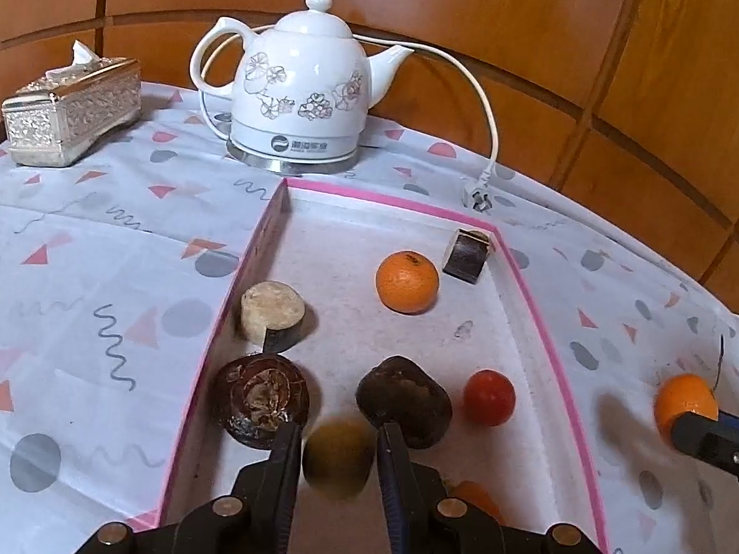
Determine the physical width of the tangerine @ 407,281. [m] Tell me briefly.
To fit around the tangerine @ 407,281, the fingers should spread 0.039 m.
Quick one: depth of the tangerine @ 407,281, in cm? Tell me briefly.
The distance between the lens and the tangerine @ 407,281 is 22.4 cm.
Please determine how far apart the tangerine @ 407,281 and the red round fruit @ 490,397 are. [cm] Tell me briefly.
The estimated distance from the red round fruit @ 490,397 to the tangerine @ 407,281 is 8.3 cm.
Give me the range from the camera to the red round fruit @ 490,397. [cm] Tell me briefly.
Relative to the camera, the red round fruit @ 490,397 sits at a depth of 18.4 cm.
